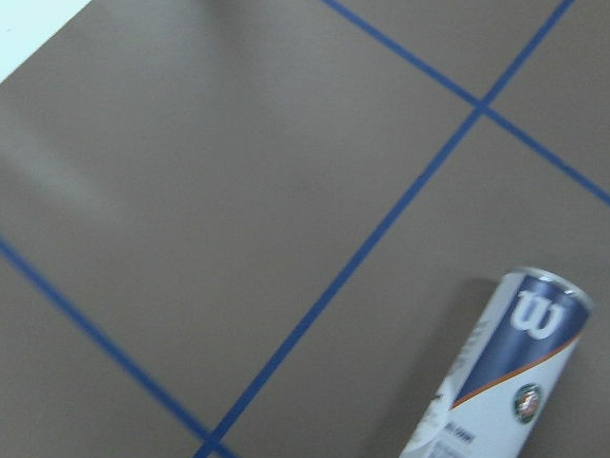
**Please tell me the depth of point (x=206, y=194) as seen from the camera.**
Around 48.4 centimeters

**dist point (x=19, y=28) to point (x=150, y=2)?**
Around 20.5 centimeters

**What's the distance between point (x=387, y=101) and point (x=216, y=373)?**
Around 31.9 centimeters

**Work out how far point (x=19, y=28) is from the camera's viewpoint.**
Around 61.6 centimeters

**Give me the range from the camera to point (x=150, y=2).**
Around 53.6 centimeters

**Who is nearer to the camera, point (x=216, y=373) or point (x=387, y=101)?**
Point (x=216, y=373)

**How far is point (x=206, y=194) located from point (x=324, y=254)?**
Around 13.0 centimeters

